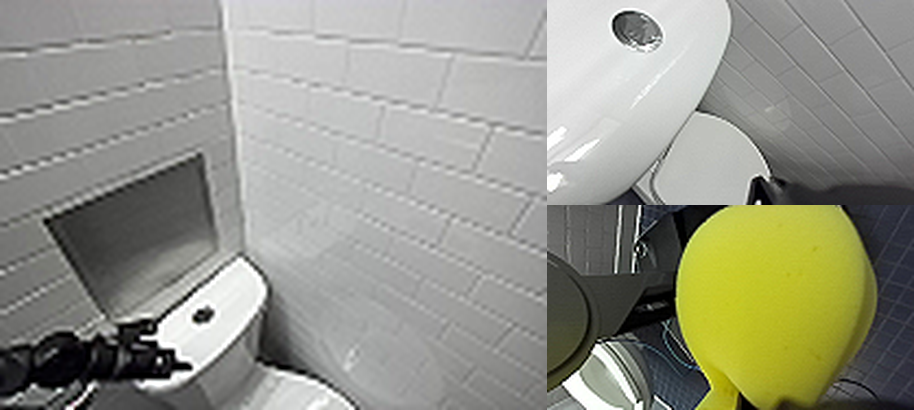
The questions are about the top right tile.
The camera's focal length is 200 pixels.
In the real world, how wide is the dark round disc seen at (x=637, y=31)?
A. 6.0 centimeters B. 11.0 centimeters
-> A
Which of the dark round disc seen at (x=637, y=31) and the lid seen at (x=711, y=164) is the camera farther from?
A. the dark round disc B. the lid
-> B
